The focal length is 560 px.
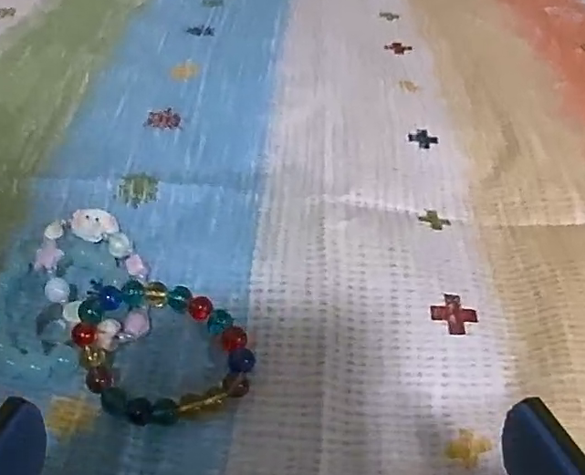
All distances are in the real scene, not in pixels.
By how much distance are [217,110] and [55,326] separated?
0.527 ft

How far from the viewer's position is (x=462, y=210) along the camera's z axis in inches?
10.57

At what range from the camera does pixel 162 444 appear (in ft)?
0.586

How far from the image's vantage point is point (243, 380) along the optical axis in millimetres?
196

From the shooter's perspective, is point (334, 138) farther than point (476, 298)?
Yes

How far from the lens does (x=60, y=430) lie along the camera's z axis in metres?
0.178

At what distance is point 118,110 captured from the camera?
1.028 ft

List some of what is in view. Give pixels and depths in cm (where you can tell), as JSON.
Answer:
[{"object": "white-and-pink bead bracelet", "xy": [95, 232]}, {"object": "pale blue bracelet", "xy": [24, 335]}, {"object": "striped cloth", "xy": [461, 206], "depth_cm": 27.0}, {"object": "multicolour bead bracelet", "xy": [179, 362]}]

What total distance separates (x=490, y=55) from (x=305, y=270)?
26.3 centimetres

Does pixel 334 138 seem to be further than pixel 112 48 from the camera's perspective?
No

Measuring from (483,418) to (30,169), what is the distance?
9.79 inches

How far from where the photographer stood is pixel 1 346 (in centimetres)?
19.9

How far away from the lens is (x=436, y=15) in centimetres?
43.9

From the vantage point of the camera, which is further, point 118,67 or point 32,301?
point 118,67

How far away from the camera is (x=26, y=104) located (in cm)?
31.8

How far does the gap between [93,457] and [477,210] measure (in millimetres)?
207

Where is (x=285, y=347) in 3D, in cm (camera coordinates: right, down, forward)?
(-0.3, 4.2, 20.9)

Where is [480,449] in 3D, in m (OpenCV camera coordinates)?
(0.067, 0.075, 0.181)
